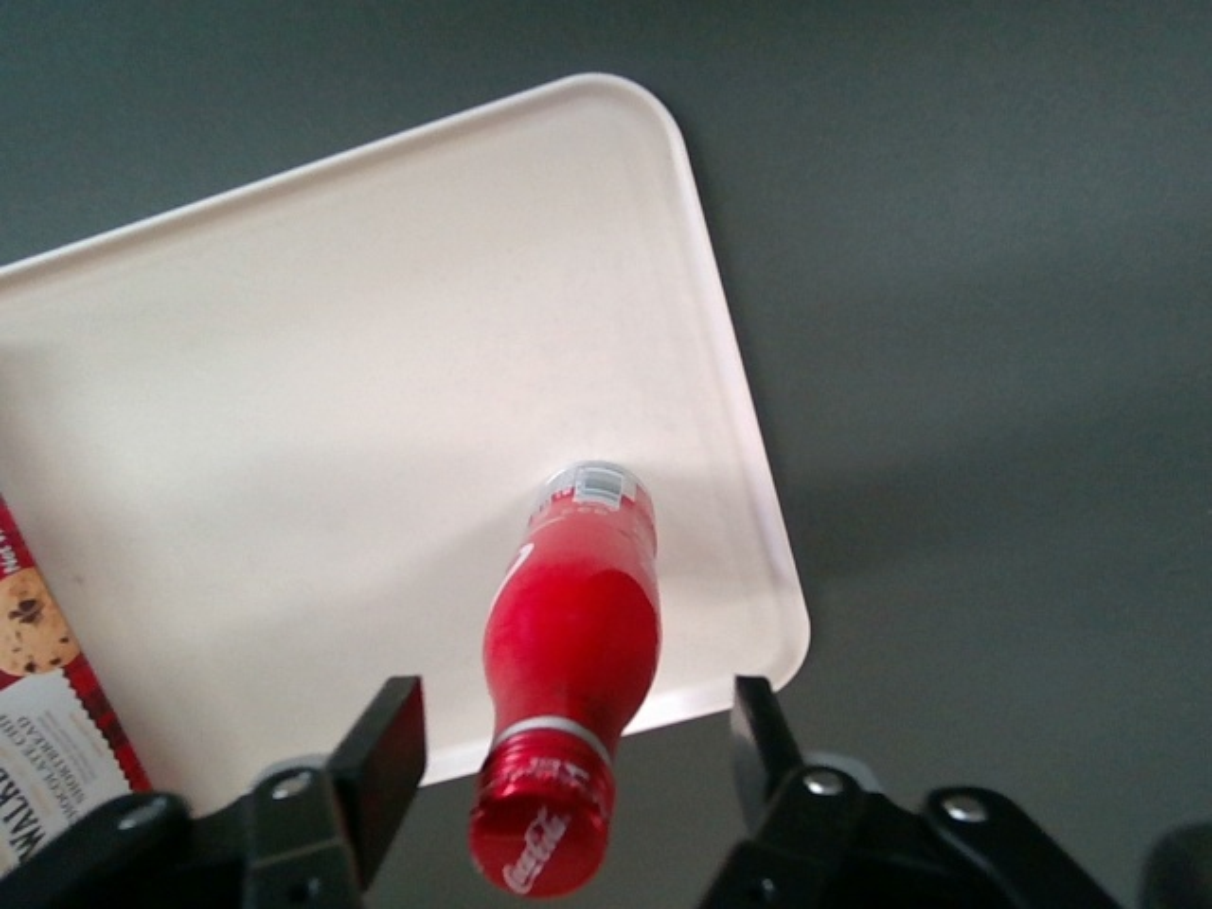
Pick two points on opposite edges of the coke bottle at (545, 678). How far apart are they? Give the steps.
Real span ~ 4.0 cm
Opposite edges: (485, 674), (651, 686)
Apparent span = sqrt((651 - 485)**2 + (686 - 674)**2) = 166 px
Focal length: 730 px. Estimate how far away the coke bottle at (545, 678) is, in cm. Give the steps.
Distance = focal length * real span / apparent span = 730 * 4.0 / 166 = 17.6 cm
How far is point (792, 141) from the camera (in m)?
0.275
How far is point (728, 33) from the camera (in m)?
0.267
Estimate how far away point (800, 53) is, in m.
0.268
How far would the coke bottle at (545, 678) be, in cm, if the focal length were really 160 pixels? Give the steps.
Distance = focal length * real span / apparent span = 160 * 4.0 / 166 = 3.9 cm
